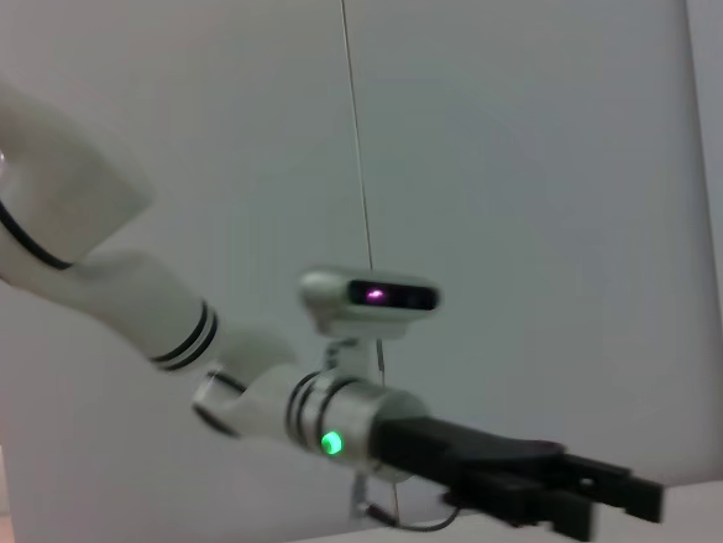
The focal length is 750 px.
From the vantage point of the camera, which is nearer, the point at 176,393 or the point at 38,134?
the point at 38,134

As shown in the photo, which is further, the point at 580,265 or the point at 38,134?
the point at 580,265

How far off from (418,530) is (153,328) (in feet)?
1.249

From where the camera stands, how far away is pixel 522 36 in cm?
75.9

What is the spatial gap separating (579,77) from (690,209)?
18.4 centimetres

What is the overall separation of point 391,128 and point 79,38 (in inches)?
11.91

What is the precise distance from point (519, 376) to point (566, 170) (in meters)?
0.219

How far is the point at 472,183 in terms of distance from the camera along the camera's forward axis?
75.9 centimetres

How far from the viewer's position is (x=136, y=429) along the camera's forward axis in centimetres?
73.2

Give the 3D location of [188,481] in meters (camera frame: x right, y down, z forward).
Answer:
(-0.170, 0.206, 0.740)

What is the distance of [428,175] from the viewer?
0.753m

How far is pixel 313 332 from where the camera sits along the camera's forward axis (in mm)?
745

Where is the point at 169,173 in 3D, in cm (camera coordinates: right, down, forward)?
(-18.3, -9.4, 72.4)

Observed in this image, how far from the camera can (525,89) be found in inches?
30.02

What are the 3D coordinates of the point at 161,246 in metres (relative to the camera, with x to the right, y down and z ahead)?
(-0.193, -0.024, 0.726)

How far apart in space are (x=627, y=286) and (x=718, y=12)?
0.284 meters

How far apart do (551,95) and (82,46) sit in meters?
0.458

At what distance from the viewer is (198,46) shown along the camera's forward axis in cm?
72.1

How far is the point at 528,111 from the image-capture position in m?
0.764

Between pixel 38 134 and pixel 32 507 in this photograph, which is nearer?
pixel 38 134

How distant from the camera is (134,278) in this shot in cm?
45.3
